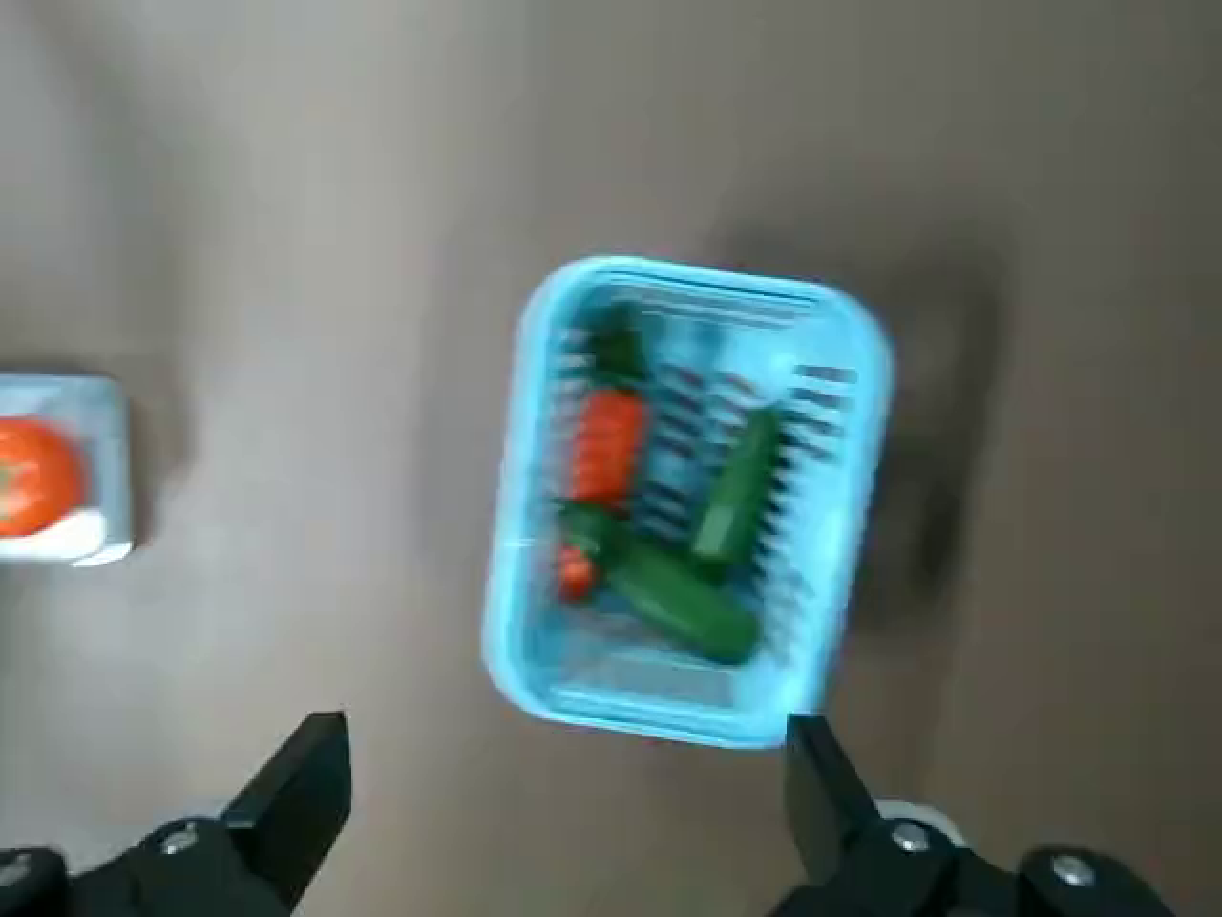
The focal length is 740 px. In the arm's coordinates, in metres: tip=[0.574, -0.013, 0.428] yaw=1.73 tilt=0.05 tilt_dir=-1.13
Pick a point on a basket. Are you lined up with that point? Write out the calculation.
Basket: at (736, 342)
Where the gripper would land: (626, 468)
Error right in the image ~ 0.082 m
Error up in the image ~ 0.091 m
Image right, in the arm's axes = (cos(yaw), sin(yaw)) = (cos(1.73), sin(1.73)) = (-0.159, 0.987)
Image up, in the arm's axes = (-sin(yaw), cos(yaw)) = (-0.987, -0.159)
Move = error right * image right + error up * image up = 0.082 * (-0.159, 0.987) + 0.091 * (-0.987, -0.159) = (-0.103, 0.066) m
Target = tip + move = (0.574, -0.013) + (-0.103, 0.066) = (0.471, 0.053) m
Distance to move = sqrt((-0.103)**2 + 0.066**2) = 0.122 m
Lined up (within 0.02 m)? 0.122 >= 0.02, so no
